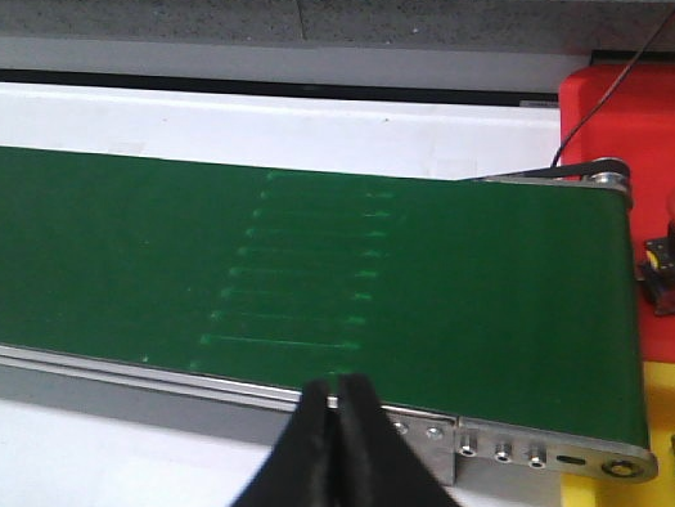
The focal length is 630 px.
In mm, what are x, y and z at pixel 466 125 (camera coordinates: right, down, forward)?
(103, -102, 508)

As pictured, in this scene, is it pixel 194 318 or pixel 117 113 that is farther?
pixel 117 113

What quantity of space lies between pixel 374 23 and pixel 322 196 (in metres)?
0.182

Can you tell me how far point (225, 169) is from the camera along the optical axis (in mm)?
398

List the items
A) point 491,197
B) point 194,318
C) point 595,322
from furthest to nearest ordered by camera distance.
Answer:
point 491,197
point 194,318
point 595,322

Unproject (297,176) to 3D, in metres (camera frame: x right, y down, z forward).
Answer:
(-0.024, -0.047, 0.385)

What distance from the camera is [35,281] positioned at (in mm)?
355

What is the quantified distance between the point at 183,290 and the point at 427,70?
0.962 feet

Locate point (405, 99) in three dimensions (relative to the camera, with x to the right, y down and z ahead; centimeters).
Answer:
(5.8, -13.1, 54.1)

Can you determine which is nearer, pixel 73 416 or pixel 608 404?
pixel 608 404

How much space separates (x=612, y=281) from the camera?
1.021ft

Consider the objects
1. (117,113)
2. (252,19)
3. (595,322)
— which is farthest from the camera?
(117,113)

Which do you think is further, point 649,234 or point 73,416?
point 649,234

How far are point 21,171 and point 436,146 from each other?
29.8 cm

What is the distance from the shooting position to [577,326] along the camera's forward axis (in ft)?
0.974

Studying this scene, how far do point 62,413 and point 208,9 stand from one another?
1.052ft

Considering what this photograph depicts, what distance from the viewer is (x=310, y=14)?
0.487 meters

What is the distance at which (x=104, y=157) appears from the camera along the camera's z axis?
1.378ft

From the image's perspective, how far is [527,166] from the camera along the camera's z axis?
47.0 centimetres

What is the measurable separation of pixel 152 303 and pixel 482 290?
17.1 cm

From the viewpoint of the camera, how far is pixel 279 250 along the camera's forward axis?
34.9cm

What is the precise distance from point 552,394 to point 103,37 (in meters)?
0.480

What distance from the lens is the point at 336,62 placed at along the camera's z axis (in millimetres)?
532
